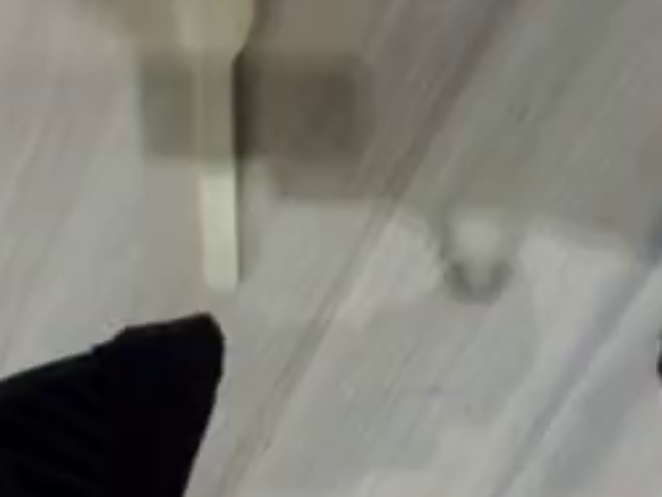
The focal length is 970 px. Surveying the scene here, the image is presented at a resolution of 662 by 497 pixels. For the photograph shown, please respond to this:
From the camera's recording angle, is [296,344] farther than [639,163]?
Yes

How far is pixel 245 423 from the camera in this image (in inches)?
13.75

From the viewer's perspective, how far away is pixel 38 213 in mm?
326

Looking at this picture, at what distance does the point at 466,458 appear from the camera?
13.80 inches

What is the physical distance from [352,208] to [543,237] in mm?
64

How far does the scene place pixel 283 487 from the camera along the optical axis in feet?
1.175

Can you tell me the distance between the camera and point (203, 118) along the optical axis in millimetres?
308

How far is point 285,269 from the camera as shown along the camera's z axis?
32.8cm

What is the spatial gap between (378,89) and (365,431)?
0.406 ft

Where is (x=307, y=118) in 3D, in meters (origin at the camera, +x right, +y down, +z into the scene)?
(-0.007, -0.041, 0.310)

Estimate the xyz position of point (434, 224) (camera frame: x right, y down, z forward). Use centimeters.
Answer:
(3.4, -0.8, 32.0)

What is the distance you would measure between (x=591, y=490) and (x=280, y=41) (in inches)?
7.76

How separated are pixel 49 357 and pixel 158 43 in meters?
0.116

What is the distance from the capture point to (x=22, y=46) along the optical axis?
30.8 centimetres

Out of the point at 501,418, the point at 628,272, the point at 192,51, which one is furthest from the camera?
the point at 501,418

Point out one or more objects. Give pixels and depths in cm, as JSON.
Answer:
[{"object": "fork", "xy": [216, 104], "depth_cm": 30.6}]

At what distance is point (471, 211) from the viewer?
0.317 meters

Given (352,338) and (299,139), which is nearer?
(299,139)
